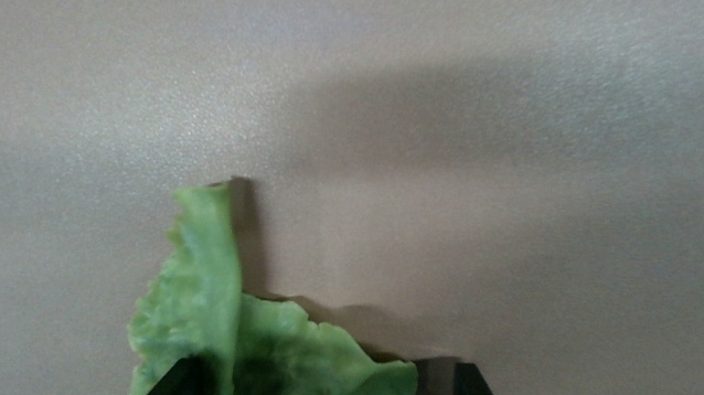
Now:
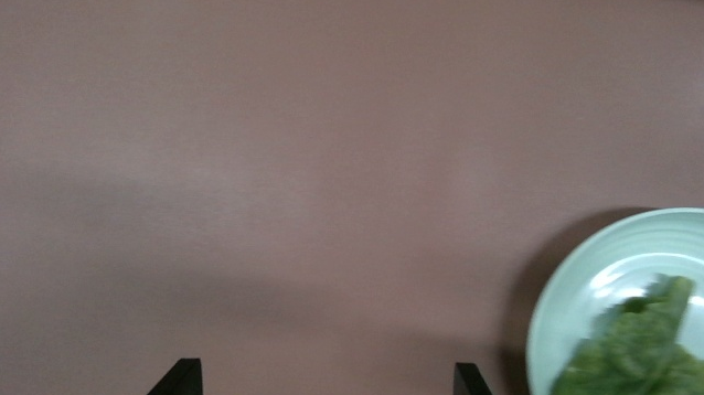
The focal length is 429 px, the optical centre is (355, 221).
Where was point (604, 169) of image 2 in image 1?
out of view
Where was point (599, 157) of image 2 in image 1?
out of view
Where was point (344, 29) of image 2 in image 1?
out of view
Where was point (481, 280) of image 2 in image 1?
out of view
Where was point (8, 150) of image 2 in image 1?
out of view
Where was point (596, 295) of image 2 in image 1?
out of view
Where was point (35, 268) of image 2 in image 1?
[50, 208]
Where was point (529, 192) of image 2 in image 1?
out of view
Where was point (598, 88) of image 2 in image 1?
out of view
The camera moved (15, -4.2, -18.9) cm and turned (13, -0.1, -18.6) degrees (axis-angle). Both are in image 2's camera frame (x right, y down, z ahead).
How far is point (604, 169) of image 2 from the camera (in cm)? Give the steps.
Same point in image 1: out of view, so can't triangulate
Depth ≈ 30.7 cm
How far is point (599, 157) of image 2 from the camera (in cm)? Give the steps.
Same point in image 1: out of view, so can't triangulate
Depth ≈ 30.8 cm
